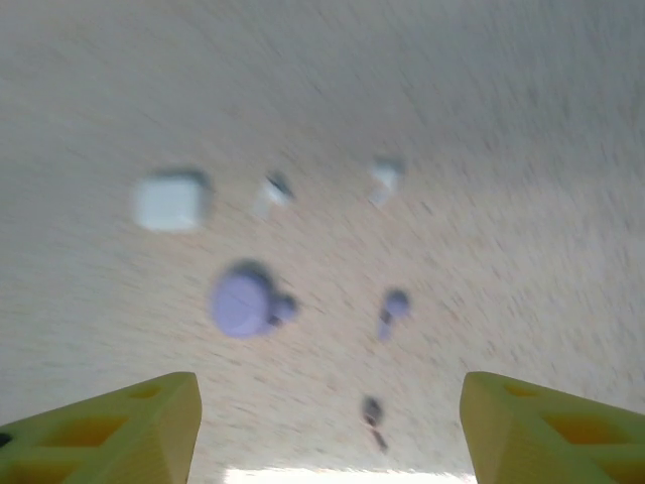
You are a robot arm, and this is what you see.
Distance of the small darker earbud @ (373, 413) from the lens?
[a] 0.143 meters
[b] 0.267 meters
[b]
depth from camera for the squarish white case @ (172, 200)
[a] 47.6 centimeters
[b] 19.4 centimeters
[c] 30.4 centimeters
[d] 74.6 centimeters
[c]
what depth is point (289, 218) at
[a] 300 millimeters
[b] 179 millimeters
[a]
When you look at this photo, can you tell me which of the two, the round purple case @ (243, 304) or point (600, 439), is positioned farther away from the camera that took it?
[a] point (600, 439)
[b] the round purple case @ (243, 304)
[b]
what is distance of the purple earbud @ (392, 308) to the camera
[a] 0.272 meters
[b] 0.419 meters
[a]
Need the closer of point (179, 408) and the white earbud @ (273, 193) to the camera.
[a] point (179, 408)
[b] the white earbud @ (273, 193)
[a]
